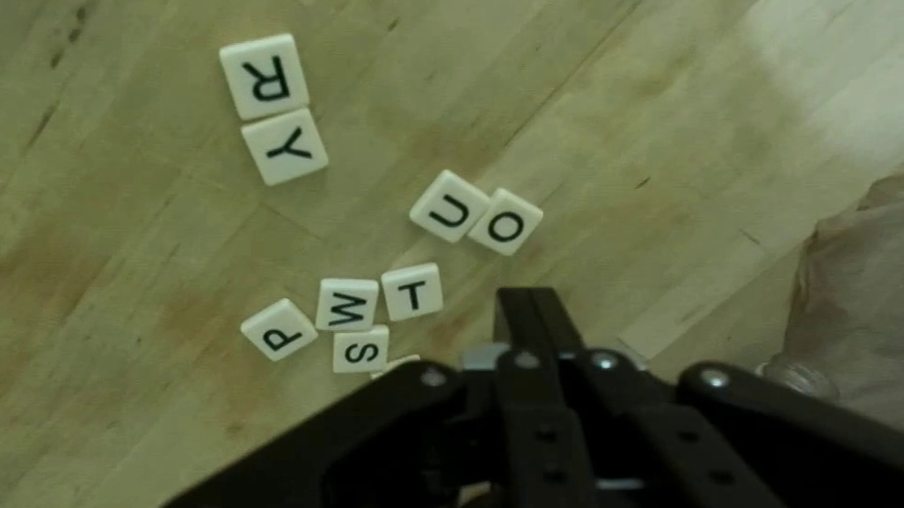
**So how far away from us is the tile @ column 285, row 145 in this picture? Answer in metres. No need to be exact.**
0.18 metres

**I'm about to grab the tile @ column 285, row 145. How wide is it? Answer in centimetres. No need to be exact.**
2 centimetres

